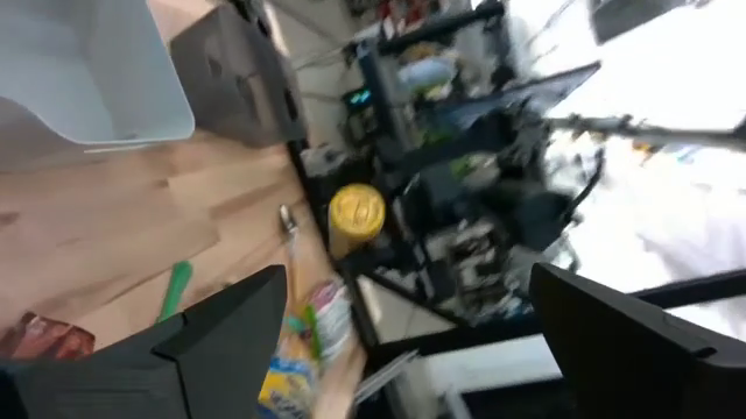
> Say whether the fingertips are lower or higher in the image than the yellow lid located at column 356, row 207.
In the image, the fingertips appear lower than the yellow lid located at column 356, row 207.
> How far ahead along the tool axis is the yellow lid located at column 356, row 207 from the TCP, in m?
0.223 m.
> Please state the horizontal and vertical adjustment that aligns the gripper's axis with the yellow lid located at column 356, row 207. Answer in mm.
Aligning the claw with the yellow lid located at column 356, row 207 in the gripper's own frame takes 29 mm to the left and 56 mm down.
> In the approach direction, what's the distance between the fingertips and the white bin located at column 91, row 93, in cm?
The white bin located at column 91, row 93: 25.3 cm.
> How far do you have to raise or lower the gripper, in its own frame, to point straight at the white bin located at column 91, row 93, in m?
The TCP, moving up or down in the gripper's own frame to center on the white bin located at column 91, row 93, needs to go 0.042 m up.
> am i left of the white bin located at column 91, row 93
No.
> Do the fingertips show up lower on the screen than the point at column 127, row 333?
No.
